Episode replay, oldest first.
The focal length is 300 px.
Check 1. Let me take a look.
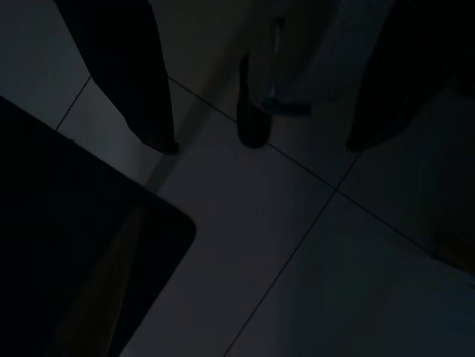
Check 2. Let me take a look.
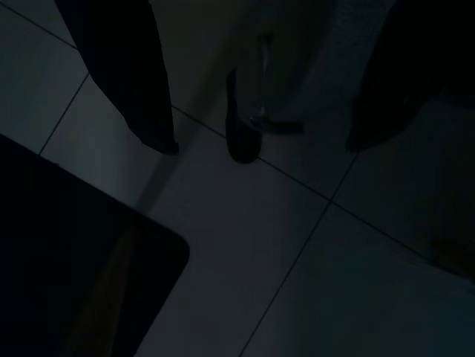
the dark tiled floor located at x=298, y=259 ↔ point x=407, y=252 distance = 9.6 inches
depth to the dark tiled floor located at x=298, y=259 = 25.0 inches
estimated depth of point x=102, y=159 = 23.9 inches
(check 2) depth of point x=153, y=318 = 24.6 inches
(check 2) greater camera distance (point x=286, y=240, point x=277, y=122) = Point x=286, y=240
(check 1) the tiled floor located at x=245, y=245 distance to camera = 25.6 inches
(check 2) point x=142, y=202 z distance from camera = 24.1 inches
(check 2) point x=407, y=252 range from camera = 25.3 inches
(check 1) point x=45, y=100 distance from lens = 24.5 inches
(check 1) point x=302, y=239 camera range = 25.6 inches
